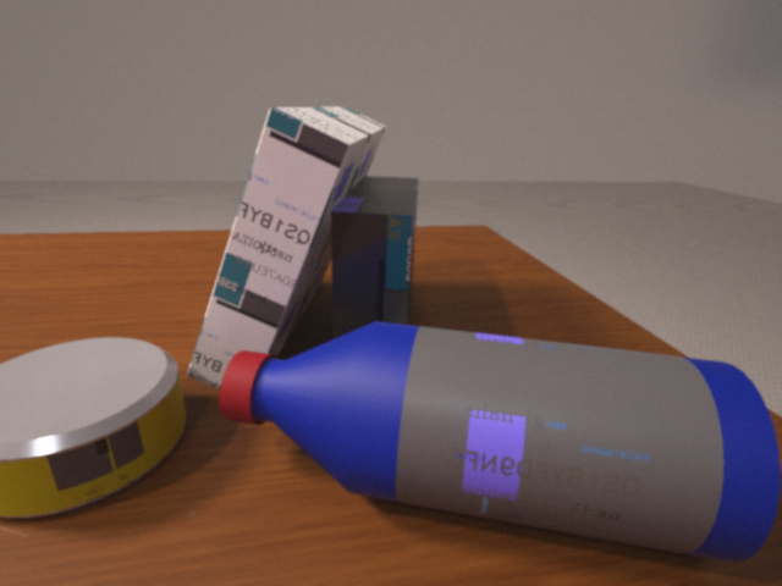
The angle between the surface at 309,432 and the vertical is 5°.
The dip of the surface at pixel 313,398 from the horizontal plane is 60°.
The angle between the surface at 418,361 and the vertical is 67°.
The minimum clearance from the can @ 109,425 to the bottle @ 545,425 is 3 centimeters.
